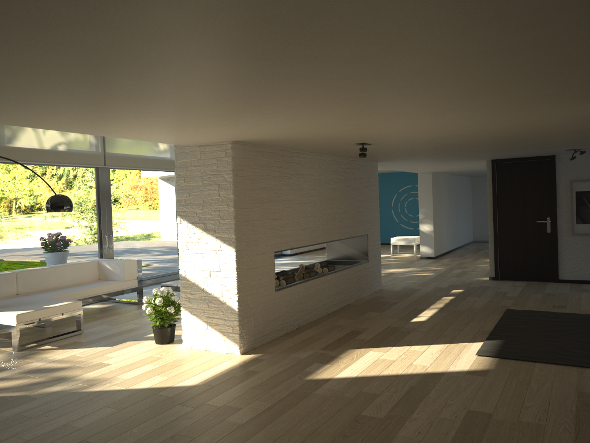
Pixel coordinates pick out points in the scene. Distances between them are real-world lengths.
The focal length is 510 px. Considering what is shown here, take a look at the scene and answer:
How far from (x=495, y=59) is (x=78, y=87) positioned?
1911mm

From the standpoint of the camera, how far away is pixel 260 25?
5.54 ft

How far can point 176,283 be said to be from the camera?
23.6ft

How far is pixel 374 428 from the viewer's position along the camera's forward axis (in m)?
3.06

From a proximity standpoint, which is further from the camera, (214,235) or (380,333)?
(380,333)

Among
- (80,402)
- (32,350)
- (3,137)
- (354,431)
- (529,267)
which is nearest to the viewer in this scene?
(354,431)

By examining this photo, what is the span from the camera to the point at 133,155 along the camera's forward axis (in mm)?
8847

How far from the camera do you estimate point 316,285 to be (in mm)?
5997

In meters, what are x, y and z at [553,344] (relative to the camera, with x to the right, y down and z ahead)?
(2.32, 1.16, 4.58)

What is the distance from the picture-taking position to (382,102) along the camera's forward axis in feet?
10.2

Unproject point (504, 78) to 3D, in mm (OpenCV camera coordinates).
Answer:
(1060, -688, 2585)

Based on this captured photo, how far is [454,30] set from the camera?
1.81 m

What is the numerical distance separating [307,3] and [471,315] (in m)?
5.14

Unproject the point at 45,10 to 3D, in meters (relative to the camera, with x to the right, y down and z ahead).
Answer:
(-0.73, -0.60, 1.49)

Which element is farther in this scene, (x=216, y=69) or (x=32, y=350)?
(x=32, y=350)

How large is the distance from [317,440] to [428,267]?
7673 millimetres

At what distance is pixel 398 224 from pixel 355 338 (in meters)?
10.7

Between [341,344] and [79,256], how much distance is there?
4.90 metres

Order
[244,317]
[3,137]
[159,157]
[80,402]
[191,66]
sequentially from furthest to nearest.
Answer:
[159,157] > [3,137] > [244,317] > [80,402] > [191,66]

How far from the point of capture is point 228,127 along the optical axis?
12.6 ft

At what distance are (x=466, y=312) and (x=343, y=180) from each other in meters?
2.23

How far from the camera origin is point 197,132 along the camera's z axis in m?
4.06

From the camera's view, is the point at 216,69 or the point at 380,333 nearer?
the point at 216,69
